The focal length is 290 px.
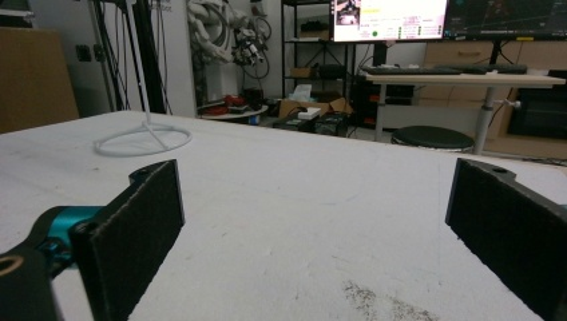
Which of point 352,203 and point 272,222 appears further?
point 352,203

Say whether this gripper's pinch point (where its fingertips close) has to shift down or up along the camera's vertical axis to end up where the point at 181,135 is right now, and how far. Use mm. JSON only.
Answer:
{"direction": "up", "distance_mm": 46}

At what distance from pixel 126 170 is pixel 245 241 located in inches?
8.17

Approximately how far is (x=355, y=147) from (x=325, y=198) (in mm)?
159

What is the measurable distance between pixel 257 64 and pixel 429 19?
207.9cm

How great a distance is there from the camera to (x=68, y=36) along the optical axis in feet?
5.388

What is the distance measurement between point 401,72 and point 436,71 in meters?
0.170

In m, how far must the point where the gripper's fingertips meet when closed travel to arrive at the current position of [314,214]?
0.143

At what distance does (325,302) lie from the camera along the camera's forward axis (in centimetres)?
16.3

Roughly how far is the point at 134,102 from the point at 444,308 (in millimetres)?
1467

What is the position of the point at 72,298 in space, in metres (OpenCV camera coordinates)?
(-0.121, 0.080, 0.167)

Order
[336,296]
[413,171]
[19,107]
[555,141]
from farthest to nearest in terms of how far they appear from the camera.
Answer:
1. [555,141]
2. [19,107]
3. [413,171]
4. [336,296]

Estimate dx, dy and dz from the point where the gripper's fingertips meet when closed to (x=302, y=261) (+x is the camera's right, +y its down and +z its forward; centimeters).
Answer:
(0.4, 6.1, 8.2)

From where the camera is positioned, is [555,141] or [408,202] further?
[555,141]

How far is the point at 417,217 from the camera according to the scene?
242mm

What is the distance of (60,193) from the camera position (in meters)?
0.290

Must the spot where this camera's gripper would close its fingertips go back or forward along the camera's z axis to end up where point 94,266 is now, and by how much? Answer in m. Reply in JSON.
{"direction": "back", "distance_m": 0.058}

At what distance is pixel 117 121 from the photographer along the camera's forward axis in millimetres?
579

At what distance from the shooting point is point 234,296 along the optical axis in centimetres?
16.7

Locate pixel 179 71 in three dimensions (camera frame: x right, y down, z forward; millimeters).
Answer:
(-707, -607, 1986)

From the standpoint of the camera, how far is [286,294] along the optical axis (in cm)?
16.8

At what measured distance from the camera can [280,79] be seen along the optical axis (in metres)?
3.289

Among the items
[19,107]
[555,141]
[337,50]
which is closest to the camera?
[19,107]

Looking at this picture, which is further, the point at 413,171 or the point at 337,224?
the point at 413,171

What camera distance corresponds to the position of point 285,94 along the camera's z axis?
10.884 ft

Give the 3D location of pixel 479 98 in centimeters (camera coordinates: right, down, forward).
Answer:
(147.6, -46.5, 216.9)

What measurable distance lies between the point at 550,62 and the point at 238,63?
2437mm
